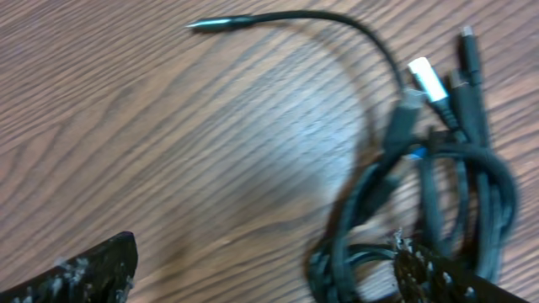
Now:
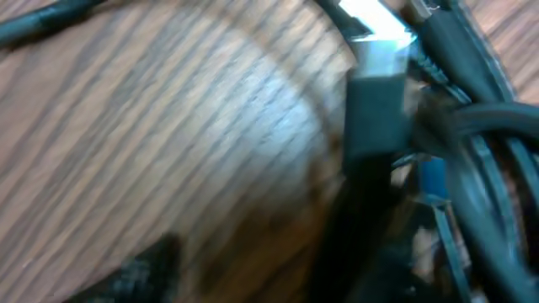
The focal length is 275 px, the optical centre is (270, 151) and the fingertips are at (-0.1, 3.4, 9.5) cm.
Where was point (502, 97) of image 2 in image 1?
[485, 144]
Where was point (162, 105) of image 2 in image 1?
[284, 94]
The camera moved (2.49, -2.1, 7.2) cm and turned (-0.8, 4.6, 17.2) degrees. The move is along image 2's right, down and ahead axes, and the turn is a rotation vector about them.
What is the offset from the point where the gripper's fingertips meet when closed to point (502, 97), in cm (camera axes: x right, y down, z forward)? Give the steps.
Match in image 1: (485, 144)
Lens distortion: small
Without the rotation = (485, 144) rotated by (0.8, -4.6, -17.2) degrees = (441, 84)
Shift in x = 441 - 502 = -61 px
Pixels from centre = 441 - 270 = 171 px
Depth = (focal length × move right - pixels from centre × move ahead) / shift = (275 × 2.49 - 171 × 7.2) / (-61) = (684.75 - 1231.2) / (-61) = -546.45 / (-61) = 9.0 cm
Right of the camera = (x - centre x) × depth / focal length = (502 - 270) × 9.0 / 275 = 7.6 cm
Down from the camera = (y - centre y) × depth / focal length = (97 - 151) × 9.0 / 275 = -1.8 cm
From the fingertips = (right, down, depth) - fingertips = (7.6, -1.8, 9.0) - (-0.1, 3.4, 9.5) = (7.7, -5.2, -0.5) cm
Is that point where the fingertips would close? no
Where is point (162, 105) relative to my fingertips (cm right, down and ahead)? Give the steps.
Match in image 1: (284, 94)
Lens distortion: small
Without the rotation = (284, 94) rotated by (0.8, -4.6, -17.2) degrees = (244, 92)
Shift in x = 244 - 162 = 82 px
Pixels from centre = 244 - 270 = -26 px
Depth = (focal length × move right - pixels from centre × move ahead) / shift = (275 × 2.49 - (-26) × 7.2) / 82 = (684.75 - (-187.2)) / 82 = 871.95 / 82 = 10.6 cm
Right of the camera = (x - centre x) × depth / focal length = (162 - 270) × 10.6 / 275 = -4.2 cm
Down from the camera = (y - centre y) × depth / focal length = (105 - 151) × 10.6 / 275 = -1.8 cm
From the fingertips = (right, down, depth) - fingertips = (-4.2, -1.8, 10.6) - (-0.1, 3.4, 9.5) = (-4.1, -5.2, 1.1) cm
Is that point where the fingertips would close? no
